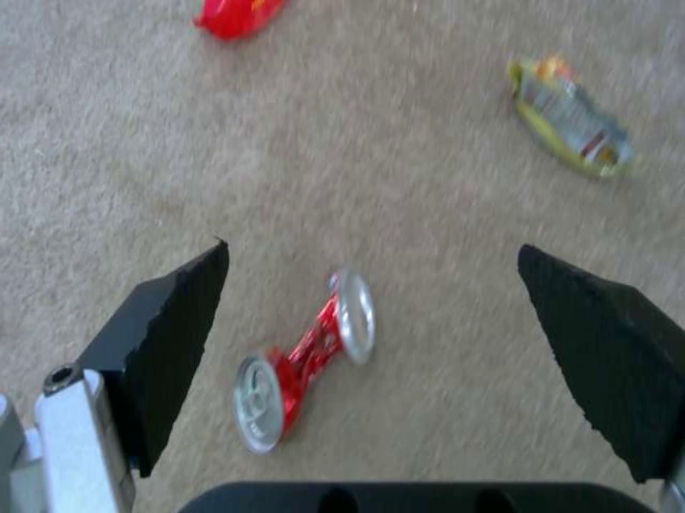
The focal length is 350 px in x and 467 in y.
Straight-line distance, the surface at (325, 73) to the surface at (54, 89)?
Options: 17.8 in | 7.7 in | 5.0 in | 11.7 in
11.7 in
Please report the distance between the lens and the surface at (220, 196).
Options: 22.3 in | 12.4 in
12.4 in
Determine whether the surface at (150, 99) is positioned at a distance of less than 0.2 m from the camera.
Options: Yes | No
No
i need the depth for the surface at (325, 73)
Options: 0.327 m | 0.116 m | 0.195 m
0.327 m
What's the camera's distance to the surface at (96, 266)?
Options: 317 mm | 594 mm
317 mm
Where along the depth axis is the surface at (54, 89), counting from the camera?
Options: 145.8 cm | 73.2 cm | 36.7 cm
36.7 cm
